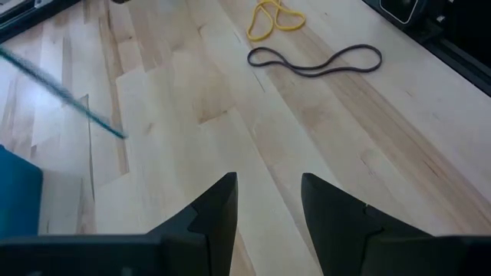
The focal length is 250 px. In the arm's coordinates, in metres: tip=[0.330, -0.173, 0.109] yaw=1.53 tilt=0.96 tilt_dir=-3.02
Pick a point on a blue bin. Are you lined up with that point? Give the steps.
Blue bin: at (21, 175)
Where the gripper would land if it went straight down: (290, 235)
Gap right in the picture ~ -0.280 m
Gap up in the picture ~ 0.071 m
Picture right, in the arm's axes = (cos(yaw), sin(yaw)) = (cos(1.53), sin(1.53)) = (0.041, 0.999)
Picture up, in the arm's axes = (-sin(yaw), cos(yaw)) = (-0.999, 0.041)
Move = gap right * picture right + gap up * picture up = -0.280 * (0.041, 0.999) + 0.071 * (-0.999, 0.041) = (-0.082, -0.277) m
Target = tip + move = (0.330, -0.173) + (-0.082, -0.277) = (0.248, -0.450) m
Distance to move = sqrt((-0.082)**2 + (-0.277)**2) = 0.289 m
Lined up (within 0.02 m)? 0.289 >= 0.02, so no
